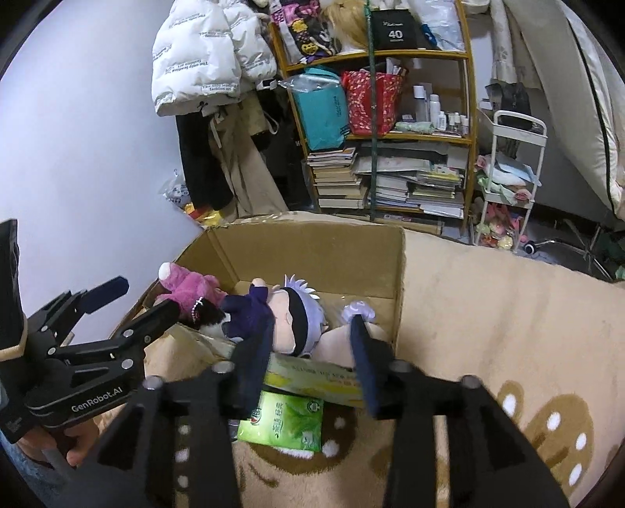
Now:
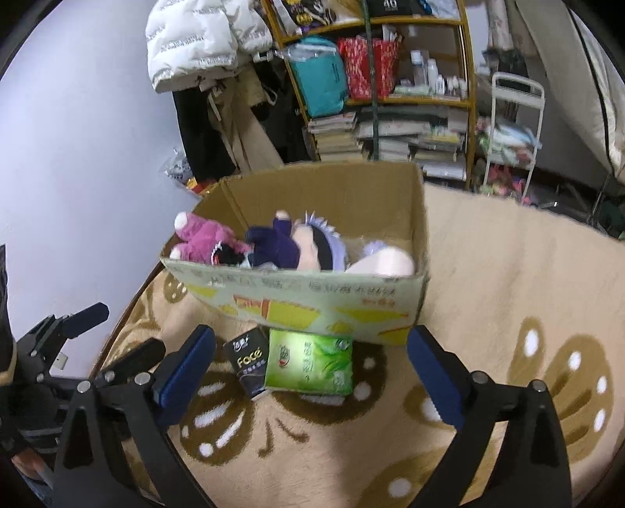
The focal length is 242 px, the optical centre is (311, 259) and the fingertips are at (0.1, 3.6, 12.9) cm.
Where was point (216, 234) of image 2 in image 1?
[198, 288]
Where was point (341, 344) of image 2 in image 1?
[312, 406]
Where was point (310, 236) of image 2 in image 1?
[286, 303]
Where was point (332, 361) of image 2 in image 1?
[301, 422]
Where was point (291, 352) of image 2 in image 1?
[263, 411]
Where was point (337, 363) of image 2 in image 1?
[306, 423]
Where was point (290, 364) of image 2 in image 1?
[261, 422]
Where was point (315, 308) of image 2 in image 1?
[286, 377]
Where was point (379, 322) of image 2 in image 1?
[347, 393]
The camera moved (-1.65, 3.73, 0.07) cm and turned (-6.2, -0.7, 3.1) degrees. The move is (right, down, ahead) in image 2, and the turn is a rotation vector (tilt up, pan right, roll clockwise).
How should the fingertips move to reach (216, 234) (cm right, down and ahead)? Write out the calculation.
Match in image 1: (198, 288)
Lens distortion: too large to triangulate
Depth by eye ~ 24.0 cm
Right of the camera ~ -10.0 cm
Down from the camera ~ -2.6 cm
Offset = (right, down, depth) - fingertips = (-10.0, -2.6, 24.0) - (0.1, 3.6, 12.9) = (-10.1, -6.2, 11.1) cm
Would closing now pinch that exact spot? no
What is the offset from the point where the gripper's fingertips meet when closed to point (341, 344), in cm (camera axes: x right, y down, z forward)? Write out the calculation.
Match in image 1: (312, 406)
Lens distortion: too large to triangulate
Depth by eye ~ 20.5 cm
Right of the camera ~ 2.7 cm
Down from the camera ~ 7.5 cm
Offset = (right, down, depth) - fingertips = (2.7, 7.5, 20.5) - (0.1, 3.6, 12.9) = (2.6, 3.9, 7.6) cm
Would closing now pinch that exact spot? no
